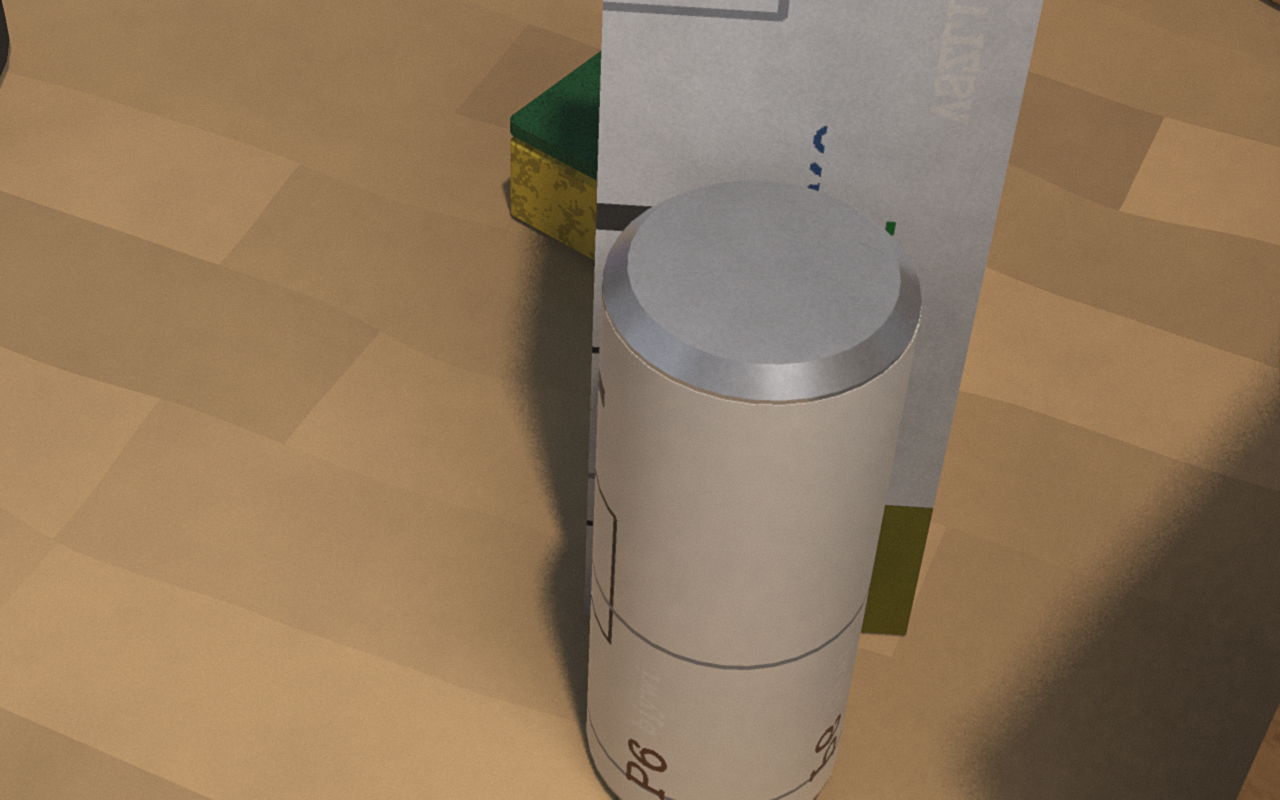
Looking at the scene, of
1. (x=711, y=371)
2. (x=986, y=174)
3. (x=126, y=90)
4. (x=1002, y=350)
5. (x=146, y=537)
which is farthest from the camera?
(x=126, y=90)

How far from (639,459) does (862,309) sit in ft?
0.15

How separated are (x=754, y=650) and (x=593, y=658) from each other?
0.149ft

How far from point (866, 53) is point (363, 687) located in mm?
182

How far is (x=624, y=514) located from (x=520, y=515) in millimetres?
120

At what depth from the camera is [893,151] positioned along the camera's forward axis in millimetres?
354

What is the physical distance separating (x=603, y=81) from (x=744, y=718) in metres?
0.12

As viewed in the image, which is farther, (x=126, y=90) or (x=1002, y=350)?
(x=126, y=90)

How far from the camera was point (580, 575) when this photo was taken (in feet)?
1.51

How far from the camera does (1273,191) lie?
565 millimetres

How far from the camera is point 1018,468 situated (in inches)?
19.22

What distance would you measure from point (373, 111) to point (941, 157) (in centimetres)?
25.7

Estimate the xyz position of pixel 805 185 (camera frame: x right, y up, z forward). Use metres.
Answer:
(0.029, 0.038, 0.360)

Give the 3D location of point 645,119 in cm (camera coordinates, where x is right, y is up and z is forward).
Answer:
(0.1, 4.9, 35.2)

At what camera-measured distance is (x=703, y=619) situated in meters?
0.36

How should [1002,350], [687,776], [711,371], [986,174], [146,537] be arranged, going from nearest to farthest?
[711,371], [986,174], [687,776], [146,537], [1002,350]

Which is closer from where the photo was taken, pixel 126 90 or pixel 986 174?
pixel 986 174

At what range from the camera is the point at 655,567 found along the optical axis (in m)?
0.36

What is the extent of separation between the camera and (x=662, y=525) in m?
0.35

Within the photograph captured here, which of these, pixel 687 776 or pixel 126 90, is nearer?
pixel 687 776

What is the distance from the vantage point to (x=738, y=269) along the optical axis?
13.14 inches

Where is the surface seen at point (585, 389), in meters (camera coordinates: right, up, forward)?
(-0.013, 0.003, 0.501)

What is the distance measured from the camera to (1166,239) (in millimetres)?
549
